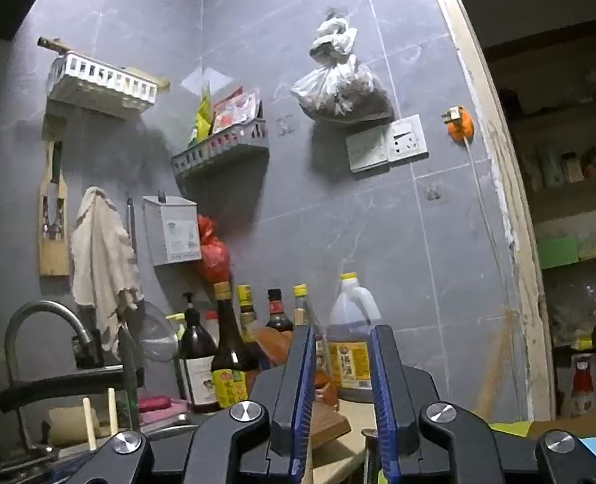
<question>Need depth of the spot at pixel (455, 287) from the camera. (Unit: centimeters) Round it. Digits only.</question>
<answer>70</answer>
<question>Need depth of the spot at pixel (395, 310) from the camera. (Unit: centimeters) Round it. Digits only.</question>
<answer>77</answer>
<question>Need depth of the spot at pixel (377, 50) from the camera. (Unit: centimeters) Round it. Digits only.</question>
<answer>81</answer>
